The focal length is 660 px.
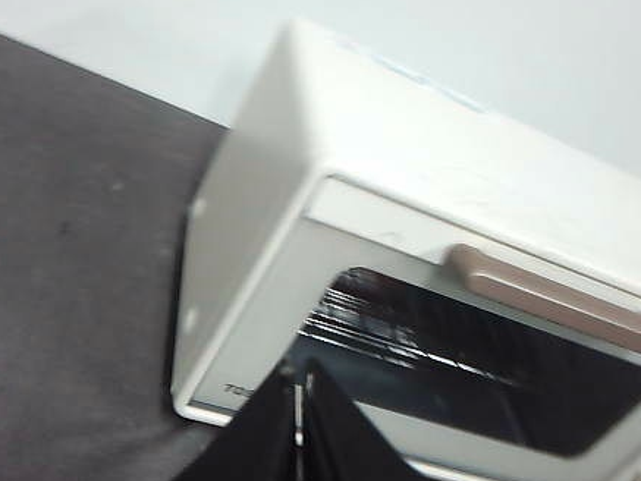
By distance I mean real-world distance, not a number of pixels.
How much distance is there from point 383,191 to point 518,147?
0.20 metres

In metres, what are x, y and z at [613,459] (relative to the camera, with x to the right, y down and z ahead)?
(0.195, 0.146, 0.456)

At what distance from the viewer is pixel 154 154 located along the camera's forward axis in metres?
0.64

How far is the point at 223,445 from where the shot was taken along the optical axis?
0.317 feet

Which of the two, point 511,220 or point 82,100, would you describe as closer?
point 511,220

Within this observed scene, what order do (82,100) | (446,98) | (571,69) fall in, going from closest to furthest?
(446,98) < (82,100) < (571,69)

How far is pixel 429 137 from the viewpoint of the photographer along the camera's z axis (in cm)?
37.7

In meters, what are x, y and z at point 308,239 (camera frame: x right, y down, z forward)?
(-0.005, 0.000, 0.309)

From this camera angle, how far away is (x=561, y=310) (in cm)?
32.0

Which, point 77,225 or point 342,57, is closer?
point 342,57

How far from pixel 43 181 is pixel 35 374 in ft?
0.65

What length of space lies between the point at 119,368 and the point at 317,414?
33.5cm

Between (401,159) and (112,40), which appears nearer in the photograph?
(401,159)

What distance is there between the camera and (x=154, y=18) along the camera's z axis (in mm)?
673

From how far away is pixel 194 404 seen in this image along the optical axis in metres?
0.38

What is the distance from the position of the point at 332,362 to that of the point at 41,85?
396mm

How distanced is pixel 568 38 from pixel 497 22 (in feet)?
0.26

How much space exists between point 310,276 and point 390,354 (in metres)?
0.22

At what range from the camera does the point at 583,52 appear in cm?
71.8

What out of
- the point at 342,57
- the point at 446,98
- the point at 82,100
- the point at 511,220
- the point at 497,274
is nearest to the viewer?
the point at 497,274

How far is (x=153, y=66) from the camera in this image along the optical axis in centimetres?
70.3

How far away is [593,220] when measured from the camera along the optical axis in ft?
1.32

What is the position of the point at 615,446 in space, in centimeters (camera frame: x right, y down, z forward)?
(19.2, 13.4, 44.7)
